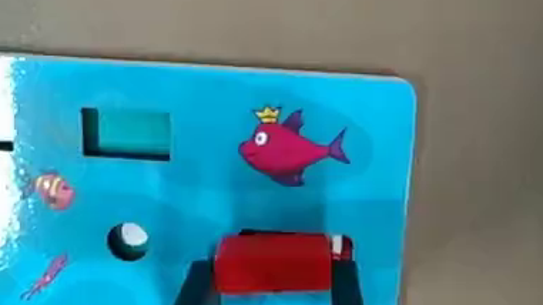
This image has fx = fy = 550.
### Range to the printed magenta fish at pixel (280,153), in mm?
156 mm.

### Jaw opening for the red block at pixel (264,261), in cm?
1.6 cm.

